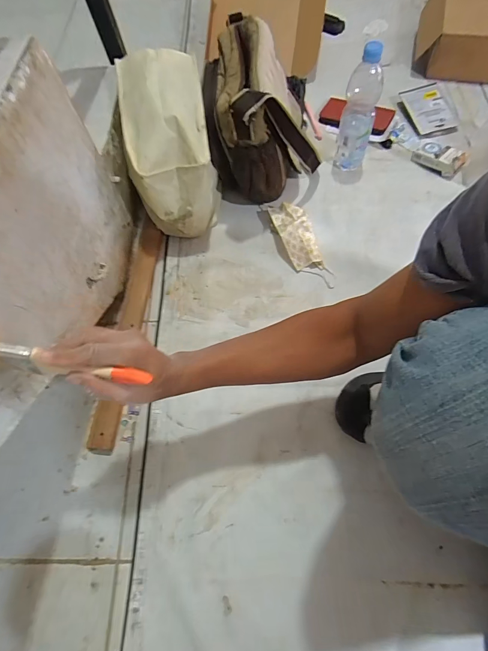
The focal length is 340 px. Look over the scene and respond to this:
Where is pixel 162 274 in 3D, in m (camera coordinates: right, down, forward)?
(-0.173, -0.109, 0.726)

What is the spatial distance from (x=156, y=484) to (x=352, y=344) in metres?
0.394

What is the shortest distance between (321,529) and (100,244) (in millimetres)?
588

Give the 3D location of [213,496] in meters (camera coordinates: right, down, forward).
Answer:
(-0.048, 0.272, 0.547)

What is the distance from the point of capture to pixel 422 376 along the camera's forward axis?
19.3cm

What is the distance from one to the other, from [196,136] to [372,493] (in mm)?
662

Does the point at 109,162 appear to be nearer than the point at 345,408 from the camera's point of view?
No

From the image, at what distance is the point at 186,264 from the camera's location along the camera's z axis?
0.732 meters

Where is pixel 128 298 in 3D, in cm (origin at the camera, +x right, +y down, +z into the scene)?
(-24.0, -5.7, 71.3)

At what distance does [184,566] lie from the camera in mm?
513

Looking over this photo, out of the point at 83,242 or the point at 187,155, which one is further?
the point at 187,155

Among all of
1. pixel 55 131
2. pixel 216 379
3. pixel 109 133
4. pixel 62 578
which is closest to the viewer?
pixel 216 379

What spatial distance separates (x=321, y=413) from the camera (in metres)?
0.582

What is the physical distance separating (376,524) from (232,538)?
8.52 inches

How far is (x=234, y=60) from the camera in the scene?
2.218 ft

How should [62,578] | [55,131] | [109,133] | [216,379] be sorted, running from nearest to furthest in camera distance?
[216,379], [55,131], [62,578], [109,133]

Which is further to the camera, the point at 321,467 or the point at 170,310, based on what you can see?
the point at 170,310

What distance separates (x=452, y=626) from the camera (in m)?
0.453

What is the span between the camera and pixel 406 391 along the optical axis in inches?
7.83

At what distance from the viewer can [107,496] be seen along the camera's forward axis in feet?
1.849

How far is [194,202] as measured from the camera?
25.50 inches

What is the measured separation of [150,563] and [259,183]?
2.266 feet

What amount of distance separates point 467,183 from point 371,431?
0.575 metres
